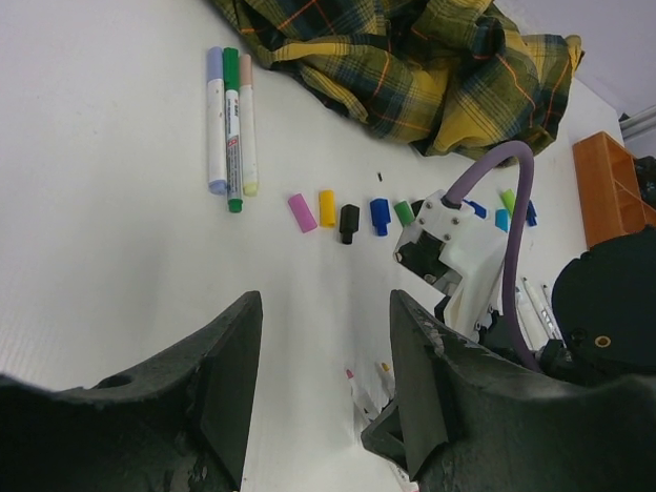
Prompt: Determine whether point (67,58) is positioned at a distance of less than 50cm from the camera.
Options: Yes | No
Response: Yes

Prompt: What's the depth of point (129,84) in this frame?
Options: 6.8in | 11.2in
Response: 11.2in

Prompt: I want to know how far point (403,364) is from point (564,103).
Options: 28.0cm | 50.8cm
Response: 50.8cm

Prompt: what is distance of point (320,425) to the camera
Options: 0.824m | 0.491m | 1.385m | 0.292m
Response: 0.292m

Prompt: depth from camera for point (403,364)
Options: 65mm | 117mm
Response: 117mm

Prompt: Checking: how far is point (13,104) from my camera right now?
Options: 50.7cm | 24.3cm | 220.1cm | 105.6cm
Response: 24.3cm

